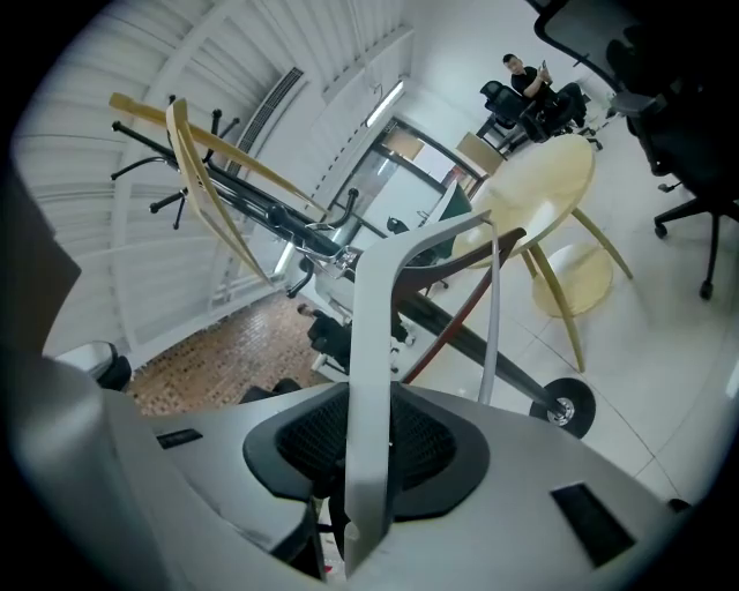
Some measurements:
[request] is the surface at 265,292 behind the surface at 286,376 depth-wise
[reply] Yes.
[request] Does the surface at 249,300 fall at a range of less than 2 m from the camera?
[reply] No.
[request] depth check: the surface at 331,155 beyond the surface at 397,350?
[reply] Yes.
[request] Let me check the distance from the surface at 271,248 to the surface at 484,182.
[reply] 6.96 m.
[request] What's the camera depth reading for the surface at 271,248?
[reply] 4.66 m.
[request] I'd like the distance from the camera to the surface at 484,182.
[reply] 4.60 m.
[request] Q: distance between the surface at 249,300 and the surface at 331,155?
[reply] 4.57 m.
